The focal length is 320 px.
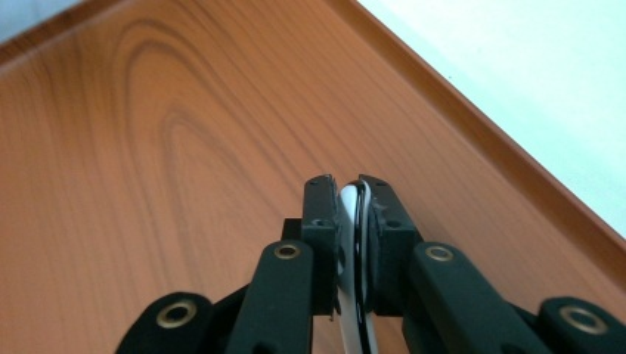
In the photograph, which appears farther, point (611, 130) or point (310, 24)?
point (310, 24)

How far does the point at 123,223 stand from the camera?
6.14 inches

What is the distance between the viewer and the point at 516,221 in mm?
123

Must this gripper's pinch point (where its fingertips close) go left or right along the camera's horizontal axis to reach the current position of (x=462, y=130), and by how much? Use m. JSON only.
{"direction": "right", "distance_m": 0.057}

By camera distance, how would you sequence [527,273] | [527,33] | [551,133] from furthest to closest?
[527,33] → [551,133] → [527,273]

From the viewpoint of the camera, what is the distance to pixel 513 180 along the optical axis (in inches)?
5.04

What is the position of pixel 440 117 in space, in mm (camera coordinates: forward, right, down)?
(147, 59, -27)

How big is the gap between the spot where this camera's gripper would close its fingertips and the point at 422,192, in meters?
0.04

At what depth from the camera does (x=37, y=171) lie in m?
0.18

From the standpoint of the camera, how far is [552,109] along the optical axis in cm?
14.3

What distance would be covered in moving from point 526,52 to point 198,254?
18.4cm

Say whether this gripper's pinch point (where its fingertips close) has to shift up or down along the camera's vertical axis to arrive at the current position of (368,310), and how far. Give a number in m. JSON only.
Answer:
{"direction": "down", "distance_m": 0.027}

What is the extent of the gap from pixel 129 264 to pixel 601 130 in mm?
215

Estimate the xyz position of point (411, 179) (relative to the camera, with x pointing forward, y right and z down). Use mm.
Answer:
(138, 42, 1)

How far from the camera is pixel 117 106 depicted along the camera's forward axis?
0.623ft

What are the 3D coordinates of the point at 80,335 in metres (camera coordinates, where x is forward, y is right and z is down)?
(0.136, -0.099, 0.068)

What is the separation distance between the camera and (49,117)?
19.7 cm

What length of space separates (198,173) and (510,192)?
0.14m

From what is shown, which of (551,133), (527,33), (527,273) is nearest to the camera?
(527,273)

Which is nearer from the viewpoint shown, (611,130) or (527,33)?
(611,130)

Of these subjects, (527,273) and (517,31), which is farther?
(517,31)

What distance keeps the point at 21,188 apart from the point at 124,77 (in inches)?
3.34

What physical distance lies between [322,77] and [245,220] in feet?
0.28

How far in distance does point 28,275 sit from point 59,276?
0.02m

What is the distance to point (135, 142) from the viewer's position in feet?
0.58

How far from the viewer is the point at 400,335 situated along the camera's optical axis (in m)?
0.10

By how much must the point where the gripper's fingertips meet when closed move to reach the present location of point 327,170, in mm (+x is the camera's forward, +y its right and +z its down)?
(35, -2, -10)
